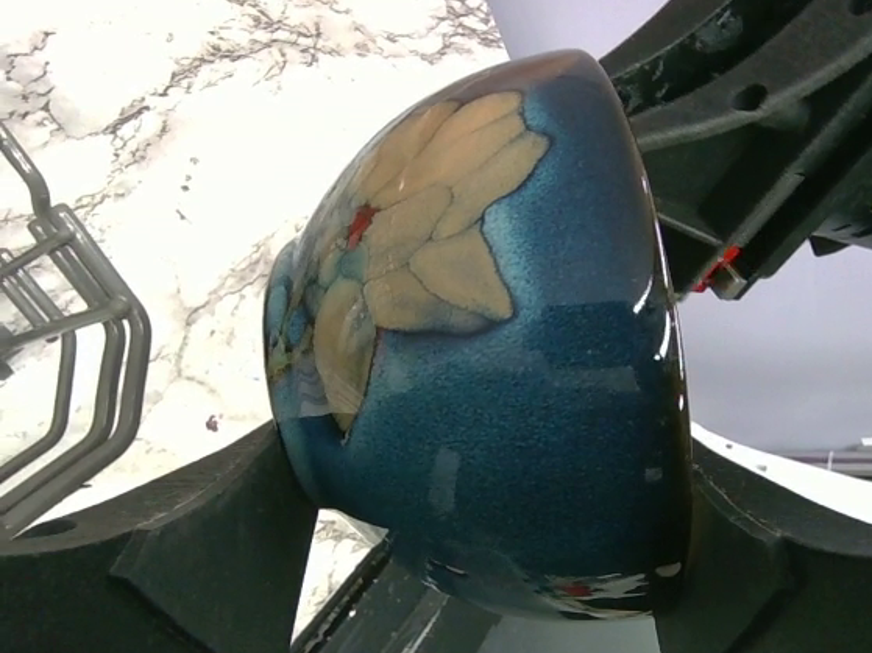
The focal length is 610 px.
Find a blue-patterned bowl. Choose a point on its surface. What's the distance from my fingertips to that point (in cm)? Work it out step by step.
Where the fingertips would meet: pixel (476, 415), depth ≈ 14.9 cm
Blue-patterned bowl: pixel (473, 329), depth ≈ 9.0 cm
Forward = object depth - fingertip depth = 9.0 - 14.9 = -5.9 cm
Right of the fingertips ≈ 0.2 cm
Down from the fingertips ≈ -2.0 cm
Straight-line distance = sqrt(forward^2 + right^2 + down^2) = sqrt((-5.9)^2 + 0.2^2 + (-2.0)^2) = 6.2 cm
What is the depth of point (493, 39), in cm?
60.7
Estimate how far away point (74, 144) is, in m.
0.31
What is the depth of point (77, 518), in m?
0.08
